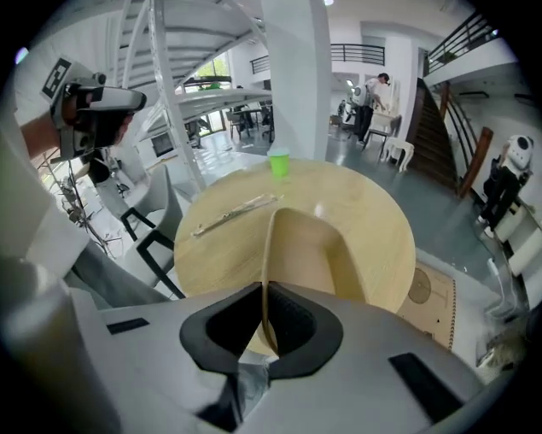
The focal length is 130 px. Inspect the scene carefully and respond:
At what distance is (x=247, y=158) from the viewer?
2.987 ft

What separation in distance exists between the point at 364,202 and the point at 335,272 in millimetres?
244

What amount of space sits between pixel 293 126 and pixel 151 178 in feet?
2.650

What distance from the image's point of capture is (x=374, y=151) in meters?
2.064

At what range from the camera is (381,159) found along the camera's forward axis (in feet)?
5.769

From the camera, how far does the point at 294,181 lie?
39.9cm

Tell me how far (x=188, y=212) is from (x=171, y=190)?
0.298 meters

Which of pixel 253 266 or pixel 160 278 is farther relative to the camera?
pixel 160 278

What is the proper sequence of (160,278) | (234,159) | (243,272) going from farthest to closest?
(234,159)
(160,278)
(243,272)

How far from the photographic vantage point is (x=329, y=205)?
1.003 feet

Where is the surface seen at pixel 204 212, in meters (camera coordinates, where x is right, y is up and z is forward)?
(-0.181, 0.013, 0.328)

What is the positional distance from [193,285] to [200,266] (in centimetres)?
3.7

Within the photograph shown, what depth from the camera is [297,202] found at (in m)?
0.323

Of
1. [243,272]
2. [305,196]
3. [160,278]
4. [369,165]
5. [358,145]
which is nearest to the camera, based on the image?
[243,272]

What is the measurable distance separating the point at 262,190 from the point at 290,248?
0.838ft

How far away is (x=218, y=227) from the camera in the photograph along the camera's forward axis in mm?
282

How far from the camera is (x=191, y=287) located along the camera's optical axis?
19.0 cm

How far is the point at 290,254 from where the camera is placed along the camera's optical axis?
0.155m

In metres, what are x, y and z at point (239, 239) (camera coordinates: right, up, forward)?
(-0.064, -0.046, 0.254)

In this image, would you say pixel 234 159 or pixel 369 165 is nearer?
pixel 234 159

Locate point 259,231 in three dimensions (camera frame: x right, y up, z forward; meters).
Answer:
(-0.025, -0.029, 0.266)

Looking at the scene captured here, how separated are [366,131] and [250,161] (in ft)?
10.078

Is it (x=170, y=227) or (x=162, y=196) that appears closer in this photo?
(x=170, y=227)
